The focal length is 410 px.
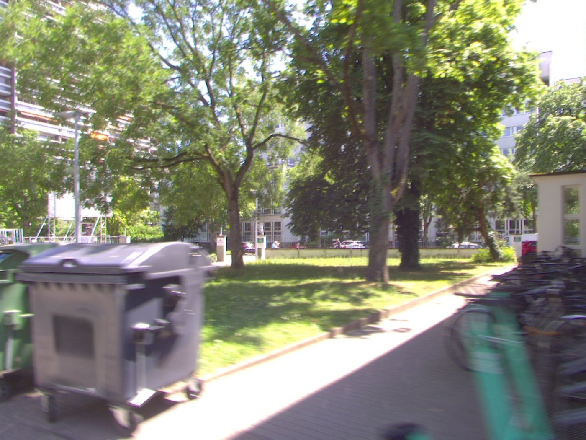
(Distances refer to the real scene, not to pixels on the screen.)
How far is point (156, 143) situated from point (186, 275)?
13.8m

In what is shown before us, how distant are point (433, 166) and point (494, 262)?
8999mm

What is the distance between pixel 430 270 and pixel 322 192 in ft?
22.3

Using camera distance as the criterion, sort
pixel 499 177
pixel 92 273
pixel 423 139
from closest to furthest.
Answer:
1. pixel 92 273
2. pixel 423 139
3. pixel 499 177

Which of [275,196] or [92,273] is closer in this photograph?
[92,273]

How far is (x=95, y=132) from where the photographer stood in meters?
18.5

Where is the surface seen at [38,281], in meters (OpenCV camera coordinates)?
(-2.07, 0.49, 3.54)

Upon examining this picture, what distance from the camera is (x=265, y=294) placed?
9589mm

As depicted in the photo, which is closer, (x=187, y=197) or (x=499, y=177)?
(x=499, y=177)

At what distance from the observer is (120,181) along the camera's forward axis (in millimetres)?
17664

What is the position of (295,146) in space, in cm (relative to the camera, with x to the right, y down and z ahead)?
(16, -387, 2265)

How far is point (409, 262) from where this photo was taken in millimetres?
17547

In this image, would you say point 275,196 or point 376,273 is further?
point 275,196

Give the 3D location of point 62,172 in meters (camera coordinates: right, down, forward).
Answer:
(-7.46, -1.48, 14.12)

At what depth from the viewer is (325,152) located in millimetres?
20514

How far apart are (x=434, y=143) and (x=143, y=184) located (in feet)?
48.8

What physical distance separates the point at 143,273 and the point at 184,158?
63.7ft

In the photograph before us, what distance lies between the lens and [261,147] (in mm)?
19384

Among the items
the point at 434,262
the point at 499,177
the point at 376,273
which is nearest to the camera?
the point at 376,273

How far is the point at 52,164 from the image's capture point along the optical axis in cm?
1425

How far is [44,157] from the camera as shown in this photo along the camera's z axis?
1431 centimetres

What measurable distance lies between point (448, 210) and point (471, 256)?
8204mm

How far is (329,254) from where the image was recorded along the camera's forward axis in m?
29.7
